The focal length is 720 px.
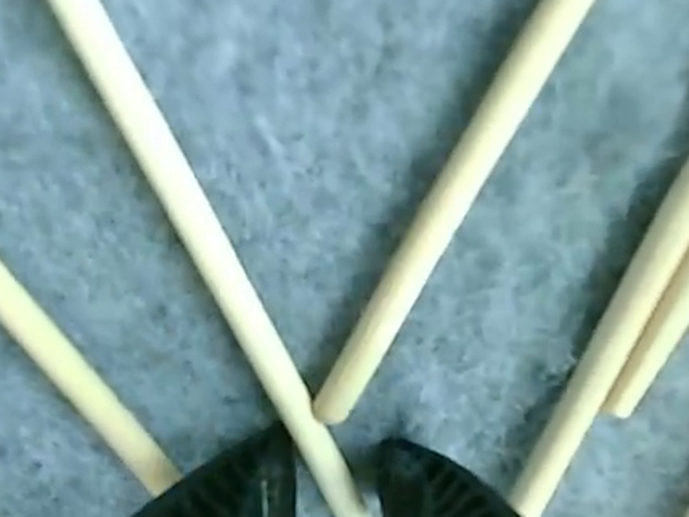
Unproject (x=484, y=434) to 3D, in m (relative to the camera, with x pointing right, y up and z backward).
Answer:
(0.022, -0.028, -0.112)

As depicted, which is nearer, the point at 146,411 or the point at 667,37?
the point at 667,37

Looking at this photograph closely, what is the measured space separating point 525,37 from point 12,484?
0.103 m

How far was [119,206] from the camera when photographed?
101 mm

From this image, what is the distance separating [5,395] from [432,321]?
67 millimetres

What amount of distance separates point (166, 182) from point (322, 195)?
21 mm

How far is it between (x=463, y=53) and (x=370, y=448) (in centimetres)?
6.1

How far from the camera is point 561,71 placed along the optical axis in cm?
9.3

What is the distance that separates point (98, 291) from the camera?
4.17 inches

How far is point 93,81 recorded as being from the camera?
0.311 feet

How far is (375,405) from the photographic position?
0.364 ft

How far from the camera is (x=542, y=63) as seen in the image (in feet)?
0.296

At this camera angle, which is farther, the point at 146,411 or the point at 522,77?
the point at 146,411

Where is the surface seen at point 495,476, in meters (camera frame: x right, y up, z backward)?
(0.024, -0.035, -0.115)

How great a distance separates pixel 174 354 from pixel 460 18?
62 millimetres

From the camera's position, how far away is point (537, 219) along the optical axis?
0.100 meters

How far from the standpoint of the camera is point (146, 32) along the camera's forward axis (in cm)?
9.3

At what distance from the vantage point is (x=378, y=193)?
99 mm

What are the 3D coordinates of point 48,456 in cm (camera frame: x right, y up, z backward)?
(-4.8, -3.2, -11.5)

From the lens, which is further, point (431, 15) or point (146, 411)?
point (146, 411)
